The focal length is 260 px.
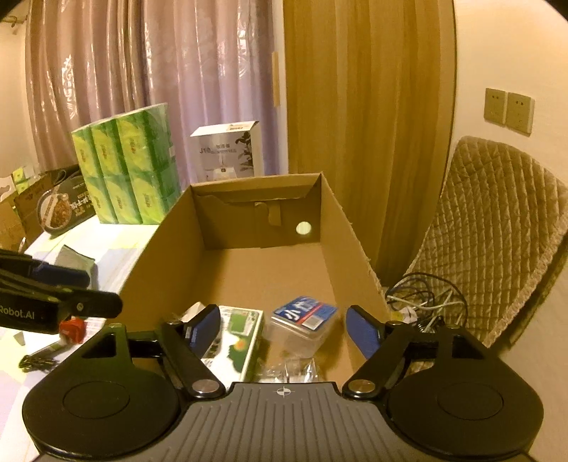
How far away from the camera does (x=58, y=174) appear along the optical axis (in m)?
1.169

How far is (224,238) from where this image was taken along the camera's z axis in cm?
45.3

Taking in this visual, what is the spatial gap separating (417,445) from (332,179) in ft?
2.391

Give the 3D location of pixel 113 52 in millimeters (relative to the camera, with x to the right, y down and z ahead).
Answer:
(-975, -1115, 992)

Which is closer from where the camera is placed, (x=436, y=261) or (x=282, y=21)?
(x=282, y=21)

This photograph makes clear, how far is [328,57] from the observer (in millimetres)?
532

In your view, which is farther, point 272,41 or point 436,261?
point 272,41

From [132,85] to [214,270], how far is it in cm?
139.6

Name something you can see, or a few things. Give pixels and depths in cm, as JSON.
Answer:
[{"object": "quilted chair", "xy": [497, 227], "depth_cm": 43.8}, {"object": "white humidifier box", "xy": [227, 152], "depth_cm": 52.2}, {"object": "open cardboard box", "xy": [355, 242], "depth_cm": 24.3}, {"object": "blue label", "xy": [304, 320], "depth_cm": 26.9}]

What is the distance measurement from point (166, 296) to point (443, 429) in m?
0.305

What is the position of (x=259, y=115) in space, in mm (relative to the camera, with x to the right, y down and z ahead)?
(-124, -711, 1323)

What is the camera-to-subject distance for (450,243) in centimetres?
61.4

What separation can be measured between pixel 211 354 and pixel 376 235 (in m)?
0.710

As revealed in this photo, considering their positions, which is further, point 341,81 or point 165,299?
point 341,81

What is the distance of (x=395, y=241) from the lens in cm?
85.4

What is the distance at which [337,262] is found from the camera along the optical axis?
1.083 feet

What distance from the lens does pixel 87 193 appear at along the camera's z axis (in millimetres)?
603

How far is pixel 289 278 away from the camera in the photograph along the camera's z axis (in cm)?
40.1
